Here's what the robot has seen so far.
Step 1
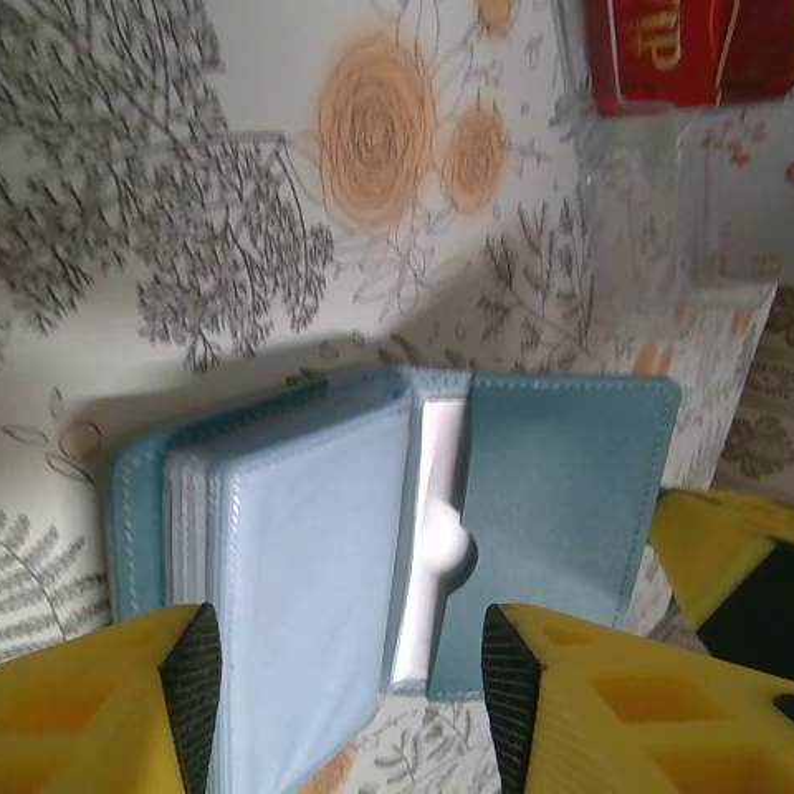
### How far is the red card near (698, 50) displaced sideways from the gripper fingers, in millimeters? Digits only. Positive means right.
101

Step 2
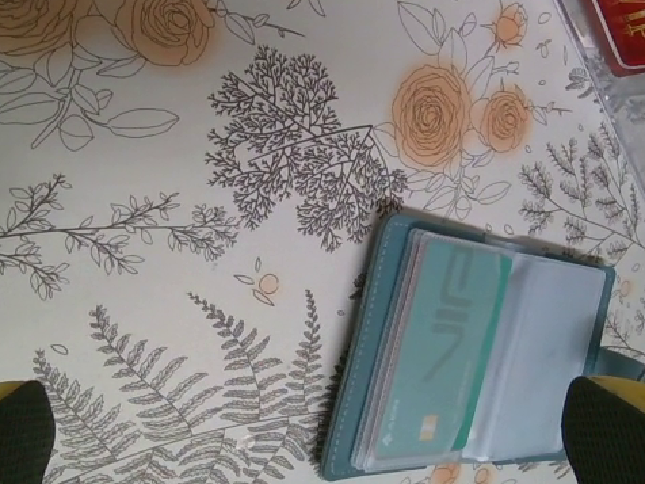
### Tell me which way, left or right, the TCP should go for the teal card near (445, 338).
right

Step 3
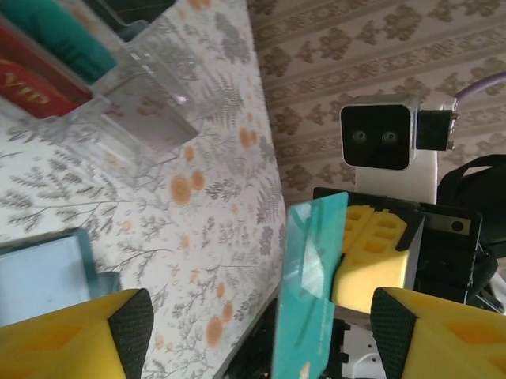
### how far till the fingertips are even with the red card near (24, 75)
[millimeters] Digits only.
149

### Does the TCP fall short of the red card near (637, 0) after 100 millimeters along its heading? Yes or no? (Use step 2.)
yes

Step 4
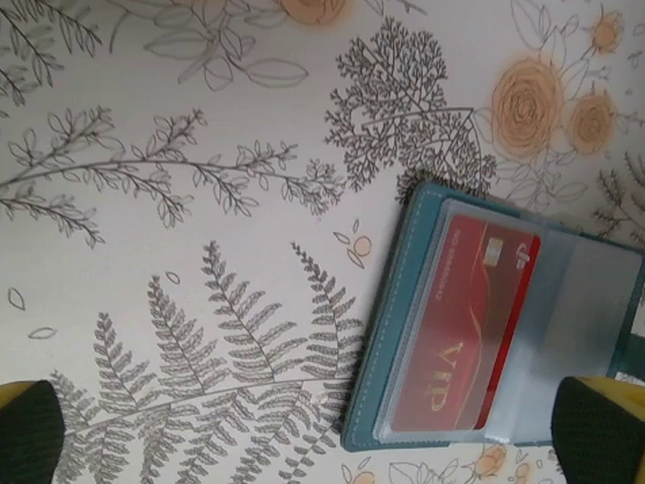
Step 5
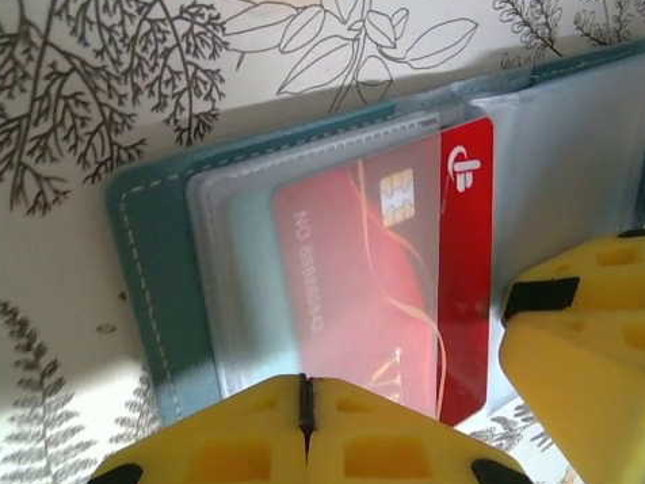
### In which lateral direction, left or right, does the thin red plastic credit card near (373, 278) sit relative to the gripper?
right

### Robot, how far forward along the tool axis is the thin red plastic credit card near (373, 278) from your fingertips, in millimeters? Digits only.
25

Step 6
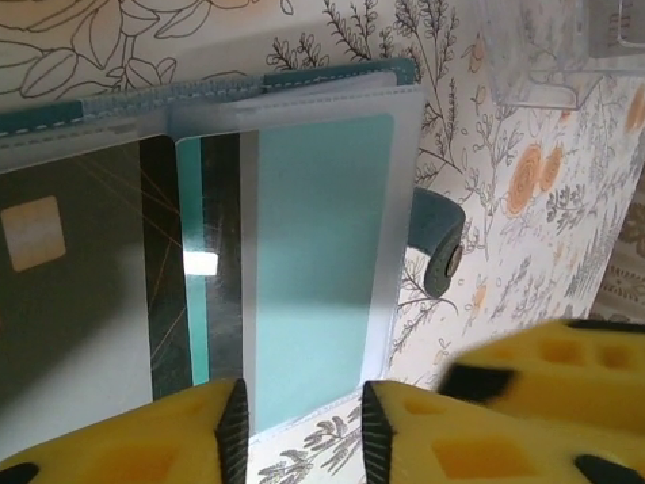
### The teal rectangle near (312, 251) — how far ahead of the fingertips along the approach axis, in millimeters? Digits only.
41

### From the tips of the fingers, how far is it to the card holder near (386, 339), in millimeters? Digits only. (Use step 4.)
104

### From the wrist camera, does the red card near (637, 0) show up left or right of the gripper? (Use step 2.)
right

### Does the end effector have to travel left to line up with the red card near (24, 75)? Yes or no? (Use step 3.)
yes

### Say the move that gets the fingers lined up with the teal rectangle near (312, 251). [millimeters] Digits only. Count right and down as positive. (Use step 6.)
[2, -7]

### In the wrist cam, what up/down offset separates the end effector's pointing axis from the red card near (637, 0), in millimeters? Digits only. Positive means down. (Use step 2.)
-56

